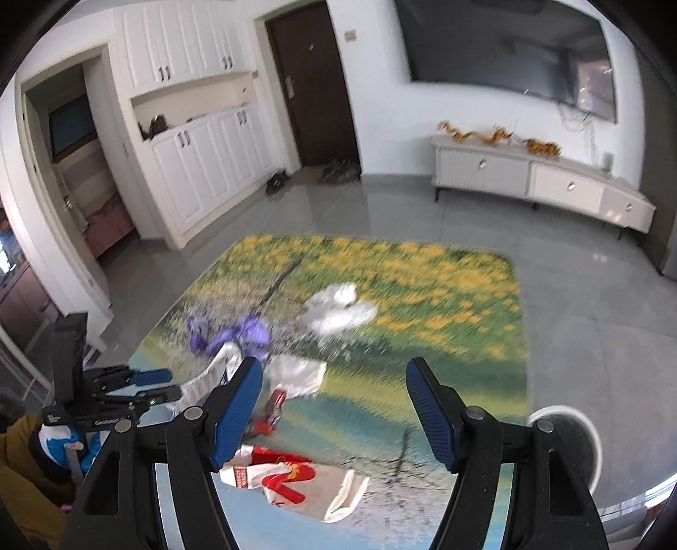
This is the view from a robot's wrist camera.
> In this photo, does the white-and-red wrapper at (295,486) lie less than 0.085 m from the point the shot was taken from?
no
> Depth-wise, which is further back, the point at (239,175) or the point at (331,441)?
the point at (239,175)
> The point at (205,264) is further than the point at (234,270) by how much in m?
1.04 m
